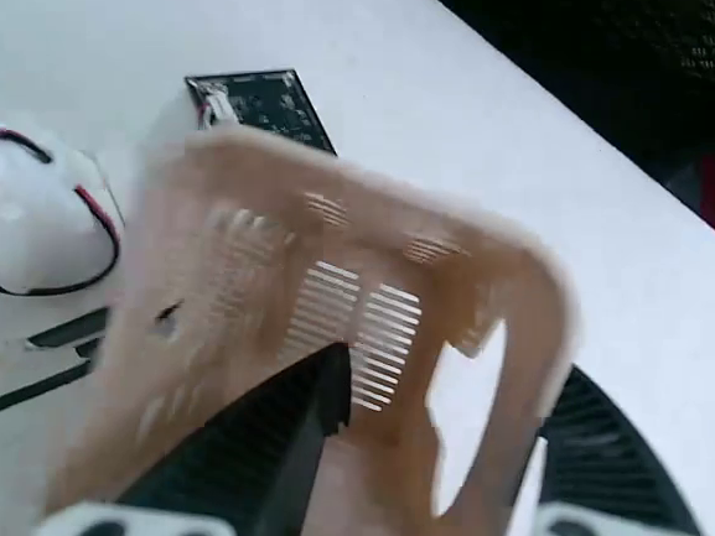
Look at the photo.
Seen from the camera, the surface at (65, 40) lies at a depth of 30.7 cm.
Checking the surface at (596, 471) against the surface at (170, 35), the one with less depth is the surface at (596, 471).
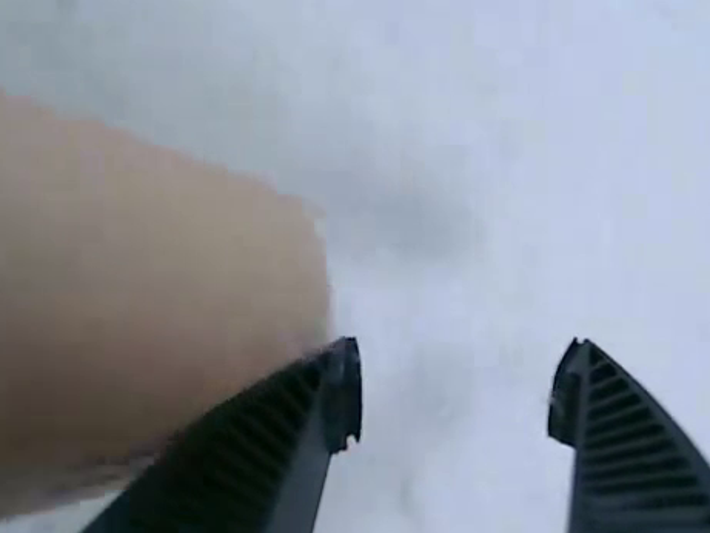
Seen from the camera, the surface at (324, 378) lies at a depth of 12.4 cm.
